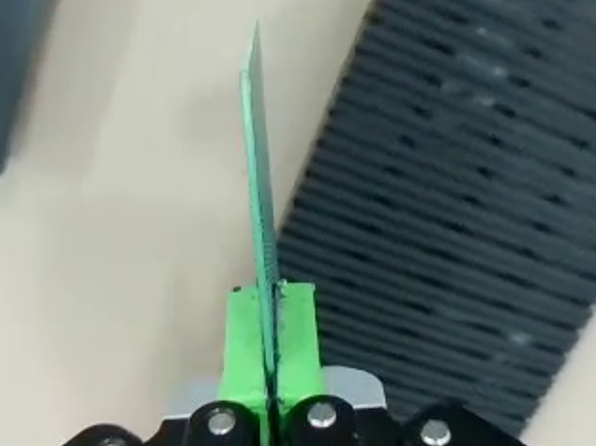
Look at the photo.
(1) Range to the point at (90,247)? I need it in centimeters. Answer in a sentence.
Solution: The camera sees the point at (90,247) at a depth of 36.2 cm.
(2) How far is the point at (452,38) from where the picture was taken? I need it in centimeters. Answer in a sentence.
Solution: Seen from the camera, the point at (452,38) lies at a depth of 30.8 cm.
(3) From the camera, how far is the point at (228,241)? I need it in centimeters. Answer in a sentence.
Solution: The distance from the camera to the point at (228,241) is 36.2 cm.
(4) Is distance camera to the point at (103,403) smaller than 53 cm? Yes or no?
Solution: Yes
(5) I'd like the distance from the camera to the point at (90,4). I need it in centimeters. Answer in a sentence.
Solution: The depth of the point at (90,4) is 31.7 cm.
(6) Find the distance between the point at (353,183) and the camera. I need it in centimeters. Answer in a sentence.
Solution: From where the picture was taken, the point at (353,183) is about 33.0 cm away.
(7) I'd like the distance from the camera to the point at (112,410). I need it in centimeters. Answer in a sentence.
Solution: In camera coordinates, the point at (112,410) has a depth of 40.0 cm.
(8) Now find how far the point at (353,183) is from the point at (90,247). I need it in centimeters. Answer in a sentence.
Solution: The real-world distance between the point at (90,247) and the point at (353,183) is approximately 14.7 cm.
